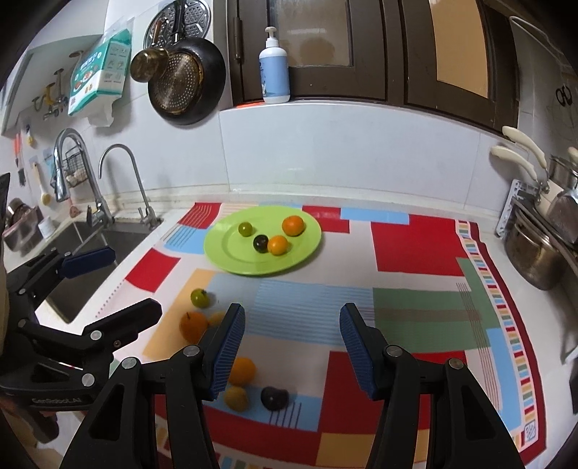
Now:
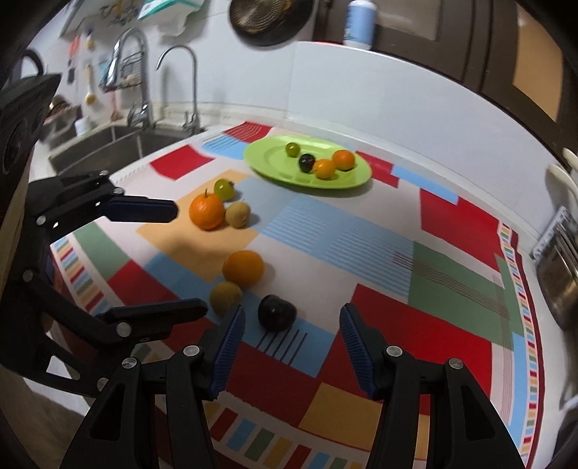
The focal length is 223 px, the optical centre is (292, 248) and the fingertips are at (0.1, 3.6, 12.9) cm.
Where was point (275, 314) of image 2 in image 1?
[274, 400]
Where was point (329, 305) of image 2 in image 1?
[312, 378]
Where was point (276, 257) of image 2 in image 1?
[262, 352]
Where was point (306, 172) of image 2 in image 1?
[263, 253]
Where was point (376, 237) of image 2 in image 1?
[339, 300]
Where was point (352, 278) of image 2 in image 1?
[326, 348]
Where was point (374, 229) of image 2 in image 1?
[335, 292]
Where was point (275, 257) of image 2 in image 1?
[261, 353]
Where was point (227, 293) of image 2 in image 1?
[236, 396]
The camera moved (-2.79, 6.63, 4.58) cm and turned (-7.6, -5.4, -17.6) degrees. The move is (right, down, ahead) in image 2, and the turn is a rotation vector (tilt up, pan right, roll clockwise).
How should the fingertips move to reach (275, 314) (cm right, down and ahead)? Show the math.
In image 1: (274, 400)
Lens distortion: too large to triangulate
Estimated depth ≈ 14.7 cm
Right of the camera ≈ -1.1 cm
Down from the camera ≈ 4.5 cm
Offset = (right, down, depth) − fingertips = (-1.1, 4.5, 14.7) − (0.1, 3.6, 12.9) = (-1.2, 0.9, 1.8) cm
Would the fingertips close on that exact spot? maybe
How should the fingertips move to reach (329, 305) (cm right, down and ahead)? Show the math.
In image 1: (312, 378)
Lens distortion: too large to triangulate
Estimated depth ≈ 18.2 cm
Right of the camera ≈ 3.1 cm
Down from the camera ≈ 4.8 cm
Offset = (right, down, depth) − fingertips = (3.1, 4.8, 18.2) − (0.1, 3.6, 12.9) = (3.0, 1.2, 5.3) cm
Would the fingertips close on that exact spot? no
